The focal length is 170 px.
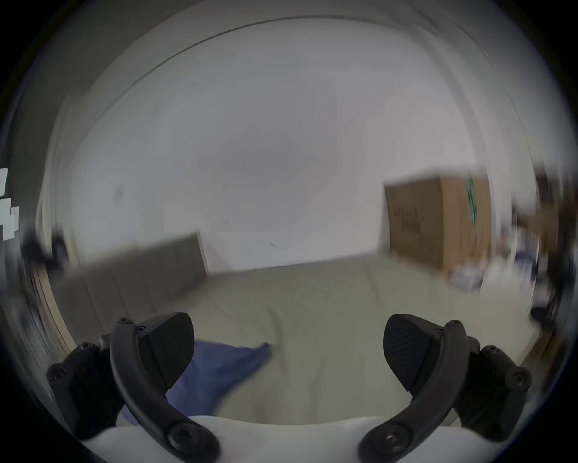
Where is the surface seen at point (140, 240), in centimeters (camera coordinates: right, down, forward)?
(-152.6, 8.6, 131.5)

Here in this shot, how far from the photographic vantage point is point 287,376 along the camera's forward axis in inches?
12.97

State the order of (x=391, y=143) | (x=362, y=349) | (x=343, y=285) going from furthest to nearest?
1. (x=391, y=143)
2. (x=343, y=285)
3. (x=362, y=349)

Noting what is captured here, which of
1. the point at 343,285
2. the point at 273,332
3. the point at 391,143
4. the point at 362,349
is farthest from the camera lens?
the point at 391,143

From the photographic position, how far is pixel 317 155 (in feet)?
3.838

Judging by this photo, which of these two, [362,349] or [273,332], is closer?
[362,349]

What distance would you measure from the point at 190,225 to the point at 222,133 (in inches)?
31.43

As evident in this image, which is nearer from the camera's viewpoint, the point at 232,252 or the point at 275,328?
the point at 275,328

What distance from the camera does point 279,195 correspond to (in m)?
1.224

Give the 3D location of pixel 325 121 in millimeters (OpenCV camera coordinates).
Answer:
(279, -851, 1124)

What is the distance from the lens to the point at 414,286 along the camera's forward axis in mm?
653

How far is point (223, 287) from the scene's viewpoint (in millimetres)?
919

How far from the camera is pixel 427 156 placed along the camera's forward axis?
3.648 feet

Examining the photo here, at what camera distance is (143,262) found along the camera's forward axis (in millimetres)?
661

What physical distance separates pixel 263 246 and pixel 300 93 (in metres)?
1.273

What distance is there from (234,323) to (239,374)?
0.246 metres

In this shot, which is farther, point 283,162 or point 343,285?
point 283,162

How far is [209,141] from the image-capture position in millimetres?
1171

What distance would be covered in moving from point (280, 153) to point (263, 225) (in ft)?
1.810

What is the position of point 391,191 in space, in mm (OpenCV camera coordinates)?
(752, -303, 1100)

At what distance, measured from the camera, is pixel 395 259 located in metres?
1.016

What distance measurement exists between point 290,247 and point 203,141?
112.3 centimetres

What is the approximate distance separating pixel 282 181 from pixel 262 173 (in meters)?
0.163
